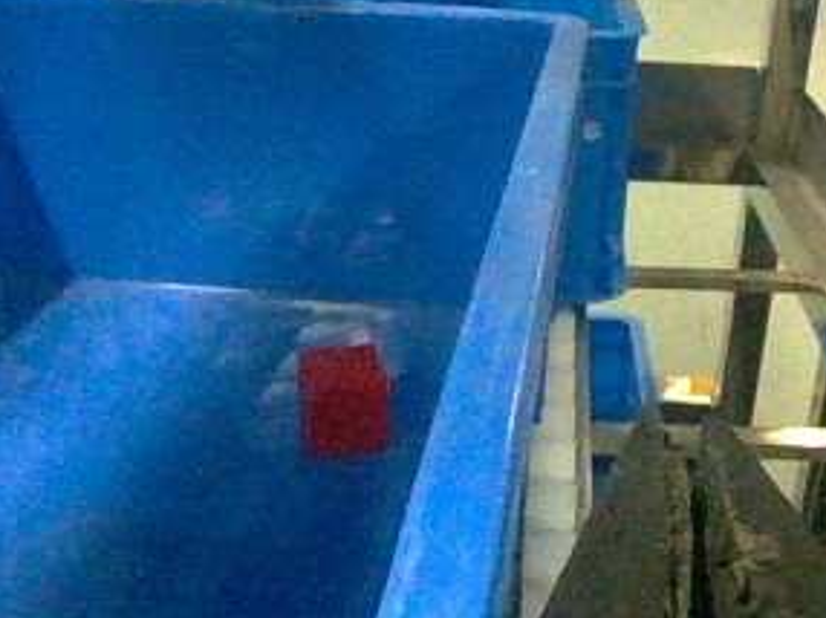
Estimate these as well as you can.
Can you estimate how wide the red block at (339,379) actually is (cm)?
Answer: Around 3.6 centimetres across.
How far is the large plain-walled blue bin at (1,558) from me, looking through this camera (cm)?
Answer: Roughly 44.8 centimetres.
